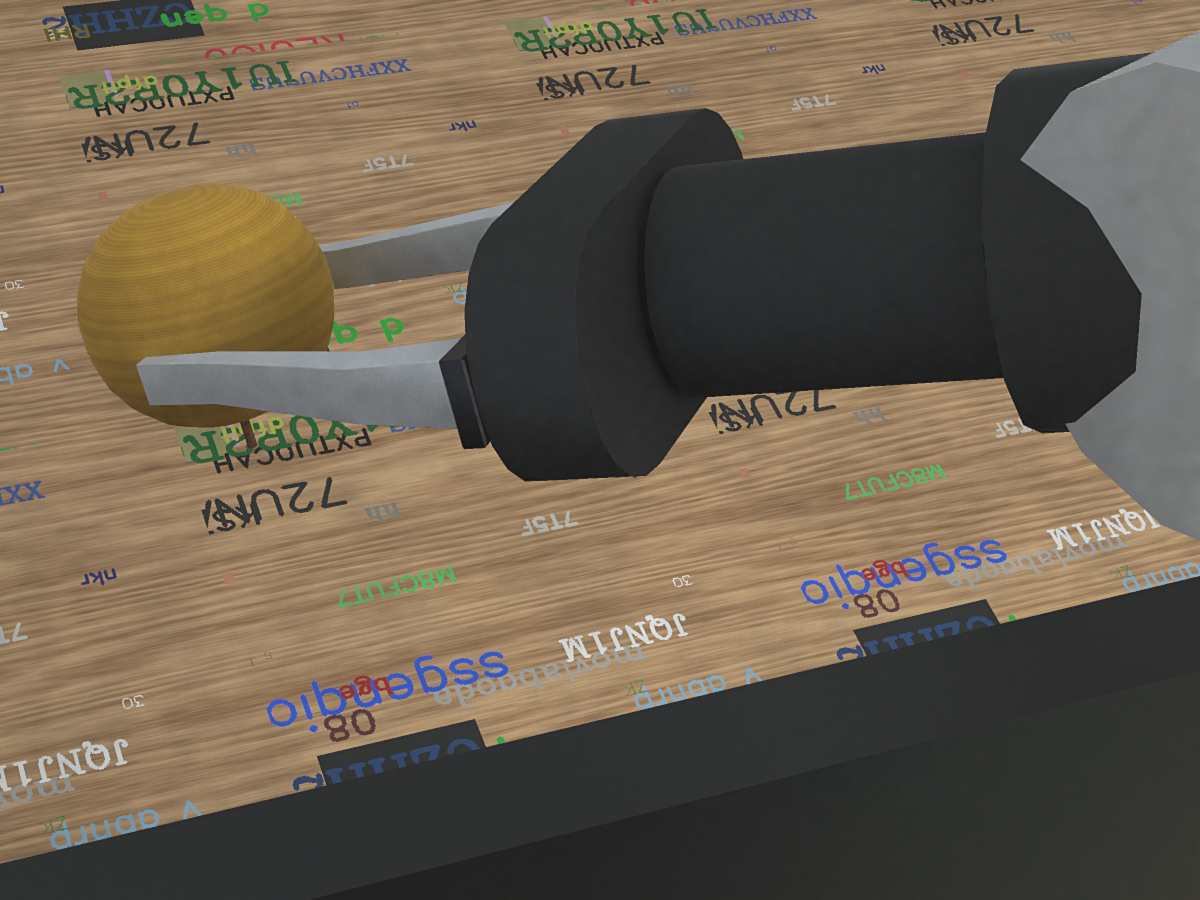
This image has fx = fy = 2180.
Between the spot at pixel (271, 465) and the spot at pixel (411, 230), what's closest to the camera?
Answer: The spot at pixel (411, 230).
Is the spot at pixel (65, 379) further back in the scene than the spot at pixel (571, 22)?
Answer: No.
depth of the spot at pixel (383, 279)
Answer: Roughly 1.8 feet.
